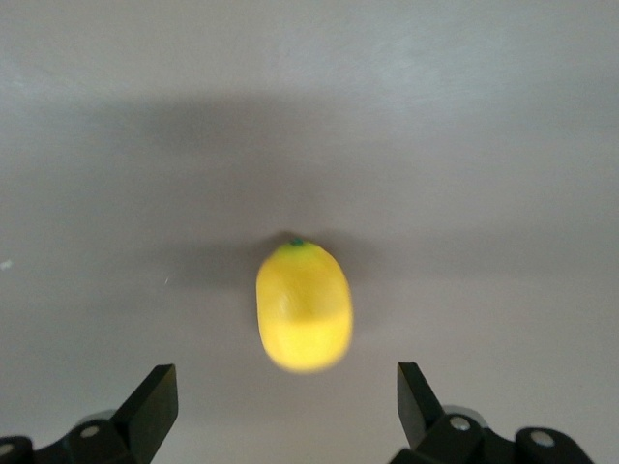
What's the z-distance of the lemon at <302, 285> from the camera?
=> Close to 0.22 m.
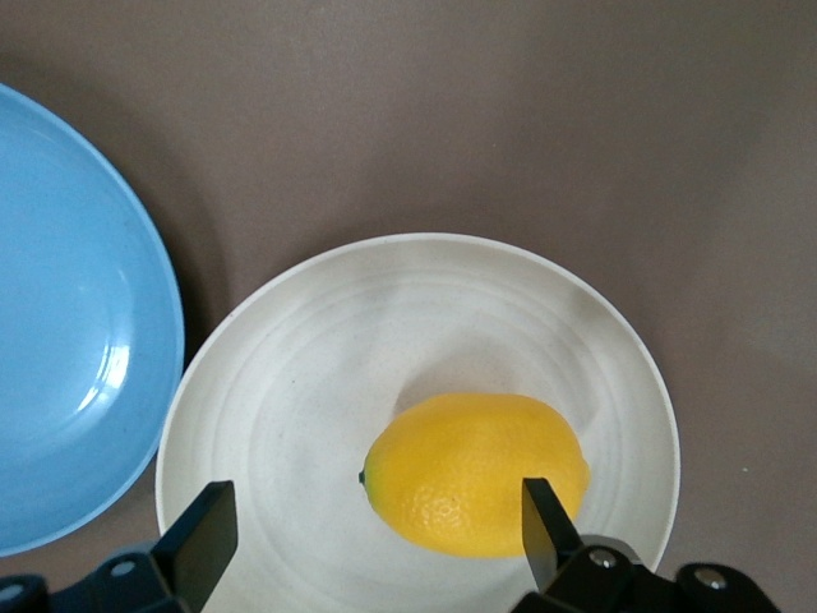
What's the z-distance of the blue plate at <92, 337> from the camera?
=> Close to 0.21 m.
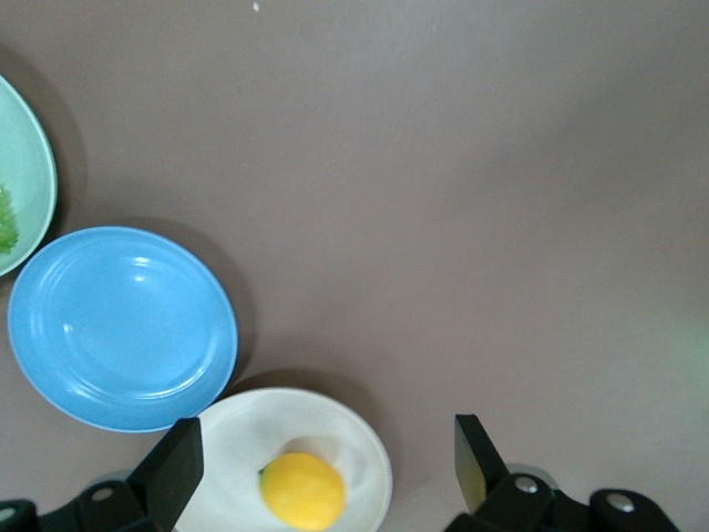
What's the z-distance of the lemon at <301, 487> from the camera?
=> Close to 0.38 m.
